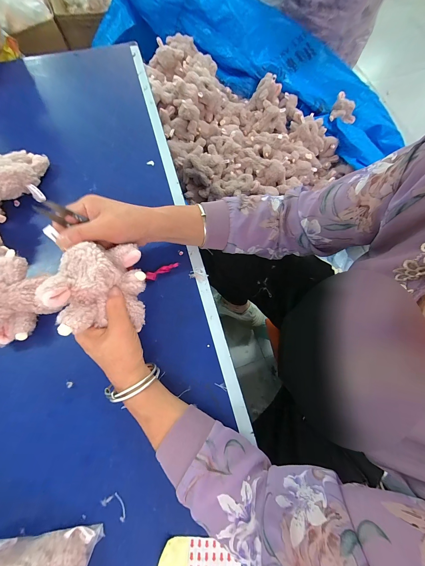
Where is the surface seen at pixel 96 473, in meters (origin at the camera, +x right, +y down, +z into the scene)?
(-0.152, 0.250, 0.300)

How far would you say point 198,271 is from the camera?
15.11 inches

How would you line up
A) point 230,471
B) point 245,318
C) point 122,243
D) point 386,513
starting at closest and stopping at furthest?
1. point 386,513
2. point 230,471
3. point 122,243
4. point 245,318

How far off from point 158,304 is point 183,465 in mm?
208

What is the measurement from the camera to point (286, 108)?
3.163 feet

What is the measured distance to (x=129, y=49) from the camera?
54.2cm

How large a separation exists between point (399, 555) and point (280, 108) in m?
1.22

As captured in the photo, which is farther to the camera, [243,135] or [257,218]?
[243,135]

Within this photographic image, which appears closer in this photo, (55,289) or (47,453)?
(55,289)

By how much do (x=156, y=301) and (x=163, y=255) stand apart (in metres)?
0.08

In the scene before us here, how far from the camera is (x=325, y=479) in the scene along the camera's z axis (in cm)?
22.8

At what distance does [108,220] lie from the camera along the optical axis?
27.9cm

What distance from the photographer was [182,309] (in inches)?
14.42

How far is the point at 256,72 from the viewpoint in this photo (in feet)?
3.10

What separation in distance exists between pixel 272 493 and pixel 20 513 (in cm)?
31.2

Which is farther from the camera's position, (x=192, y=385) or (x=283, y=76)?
(x=283, y=76)

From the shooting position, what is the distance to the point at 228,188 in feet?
2.82

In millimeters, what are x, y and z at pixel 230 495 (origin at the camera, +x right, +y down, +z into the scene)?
(18, 220, 237)

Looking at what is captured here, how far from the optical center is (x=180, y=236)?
0.34m

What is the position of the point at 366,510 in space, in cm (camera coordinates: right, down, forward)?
(12.9, 19.0, 19.2)

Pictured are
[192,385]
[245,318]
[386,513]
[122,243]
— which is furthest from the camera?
[245,318]

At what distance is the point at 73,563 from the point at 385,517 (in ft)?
1.07

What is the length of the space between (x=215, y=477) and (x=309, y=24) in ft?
4.91
